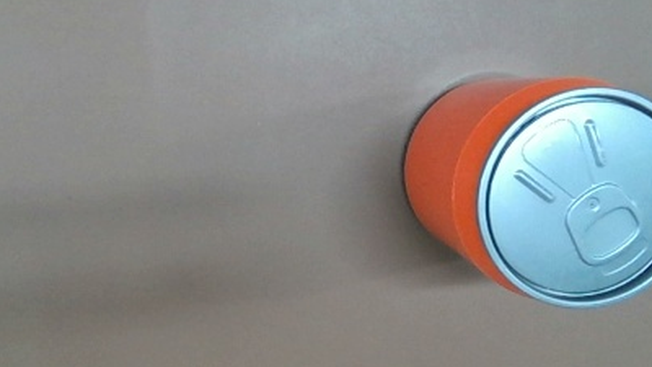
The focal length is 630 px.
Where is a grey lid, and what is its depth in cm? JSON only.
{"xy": [589, 193], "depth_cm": 46.1}
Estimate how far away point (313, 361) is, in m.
0.702
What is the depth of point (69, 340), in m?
0.699
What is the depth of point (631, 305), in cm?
68.7
